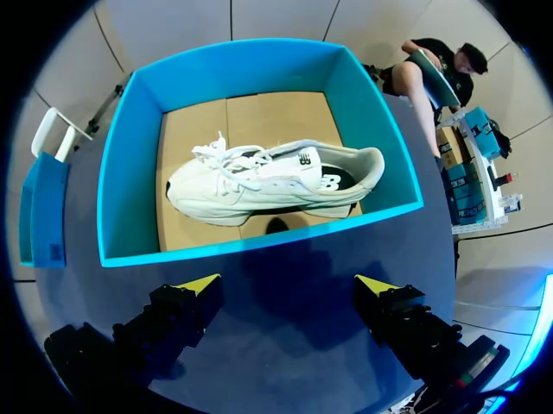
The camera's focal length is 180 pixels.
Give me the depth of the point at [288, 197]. Maybe 19.3 cm.
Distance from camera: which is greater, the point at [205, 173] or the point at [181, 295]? Farther: the point at [205, 173]
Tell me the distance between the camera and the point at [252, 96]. It's 31.1 cm away.
